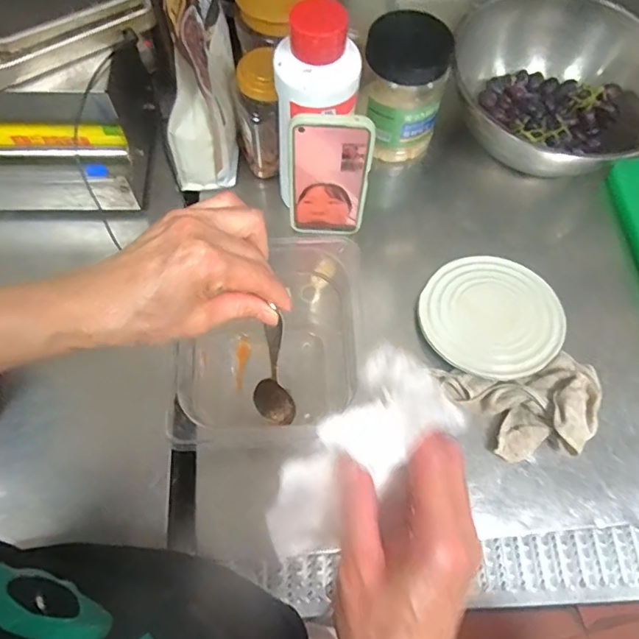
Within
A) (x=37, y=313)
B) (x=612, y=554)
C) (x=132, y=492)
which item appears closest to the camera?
(x=37, y=313)

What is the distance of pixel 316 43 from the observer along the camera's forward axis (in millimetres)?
422

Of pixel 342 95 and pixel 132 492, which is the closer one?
pixel 342 95

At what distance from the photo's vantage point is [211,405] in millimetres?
539

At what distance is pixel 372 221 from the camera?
706 mm

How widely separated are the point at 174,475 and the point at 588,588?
3.602ft

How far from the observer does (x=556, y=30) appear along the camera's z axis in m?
0.643

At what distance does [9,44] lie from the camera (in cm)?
46.9

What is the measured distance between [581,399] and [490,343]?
0.100m

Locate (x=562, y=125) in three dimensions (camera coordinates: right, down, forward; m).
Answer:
(0.292, -0.233, 0.626)

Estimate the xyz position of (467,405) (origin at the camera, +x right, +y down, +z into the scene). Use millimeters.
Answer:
(150, 86, 525)

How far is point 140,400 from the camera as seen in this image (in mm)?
540

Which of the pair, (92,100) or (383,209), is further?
(383,209)

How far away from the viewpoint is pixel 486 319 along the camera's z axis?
554mm

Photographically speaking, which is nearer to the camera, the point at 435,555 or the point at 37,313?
the point at 435,555

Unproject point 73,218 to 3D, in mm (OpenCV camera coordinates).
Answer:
(-288, -118, 608)

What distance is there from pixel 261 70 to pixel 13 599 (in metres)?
0.490

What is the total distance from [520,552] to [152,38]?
4.108 feet

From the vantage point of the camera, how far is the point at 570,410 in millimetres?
483

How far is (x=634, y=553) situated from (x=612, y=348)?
0.913 m

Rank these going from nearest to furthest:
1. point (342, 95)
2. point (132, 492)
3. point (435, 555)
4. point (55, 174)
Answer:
point (435, 555) < point (342, 95) < point (132, 492) < point (55, 174)

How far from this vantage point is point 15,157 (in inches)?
23.00

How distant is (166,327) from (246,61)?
0.366m
